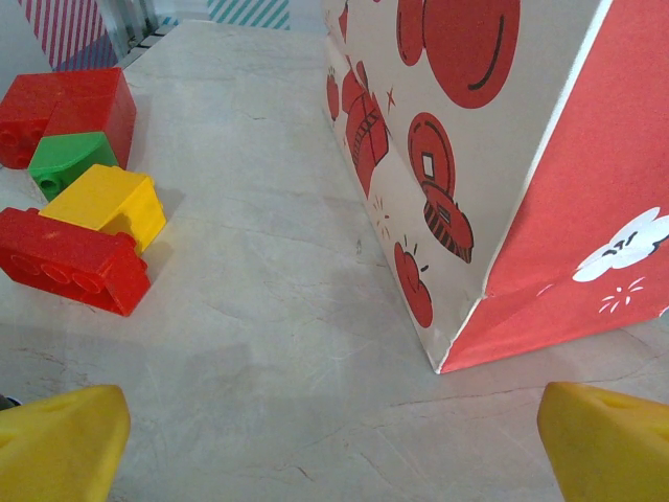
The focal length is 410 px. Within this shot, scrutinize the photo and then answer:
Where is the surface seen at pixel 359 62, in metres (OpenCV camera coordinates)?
(0.014, -0.088, 0.190)

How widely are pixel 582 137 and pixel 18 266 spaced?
214 mm

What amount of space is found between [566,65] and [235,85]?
0.949 ft

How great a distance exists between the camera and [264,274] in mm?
199

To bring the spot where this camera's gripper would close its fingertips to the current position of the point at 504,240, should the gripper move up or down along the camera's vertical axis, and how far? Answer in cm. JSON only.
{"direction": "up", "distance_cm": 3.8}

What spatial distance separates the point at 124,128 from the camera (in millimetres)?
258

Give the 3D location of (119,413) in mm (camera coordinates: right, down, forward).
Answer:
(-47, 36, 91)

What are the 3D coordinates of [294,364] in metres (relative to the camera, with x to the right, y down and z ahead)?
(-0.014, 0.046, 0.168)

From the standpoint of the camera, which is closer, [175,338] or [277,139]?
[175,338]

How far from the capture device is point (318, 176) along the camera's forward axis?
0.25 m

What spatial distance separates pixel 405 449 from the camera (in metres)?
0.15

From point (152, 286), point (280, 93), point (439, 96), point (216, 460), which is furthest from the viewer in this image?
point (280, 93)

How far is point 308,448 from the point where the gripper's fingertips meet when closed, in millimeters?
65

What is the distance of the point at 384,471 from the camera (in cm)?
14.3

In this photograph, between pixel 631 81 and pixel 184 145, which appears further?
pixel 184 145

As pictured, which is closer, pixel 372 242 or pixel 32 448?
pixel 32 448

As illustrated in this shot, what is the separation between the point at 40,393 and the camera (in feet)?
0.52

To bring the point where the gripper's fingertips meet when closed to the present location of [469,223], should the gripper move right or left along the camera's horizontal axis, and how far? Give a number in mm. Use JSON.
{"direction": "right", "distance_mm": 41}

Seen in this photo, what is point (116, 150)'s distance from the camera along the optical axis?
23.7 centimetres

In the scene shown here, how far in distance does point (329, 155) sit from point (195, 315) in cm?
13.5

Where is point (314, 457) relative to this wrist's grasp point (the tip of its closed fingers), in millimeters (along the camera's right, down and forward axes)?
(-6, 38, 53)

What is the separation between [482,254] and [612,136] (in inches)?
1.68

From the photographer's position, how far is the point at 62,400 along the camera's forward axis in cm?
8.3

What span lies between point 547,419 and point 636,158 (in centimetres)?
6.5

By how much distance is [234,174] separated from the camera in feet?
0.82

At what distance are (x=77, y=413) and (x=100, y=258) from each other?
0.10 m

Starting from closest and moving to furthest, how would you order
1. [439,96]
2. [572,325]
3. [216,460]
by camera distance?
[439,96] < [216,460] < [572,325]
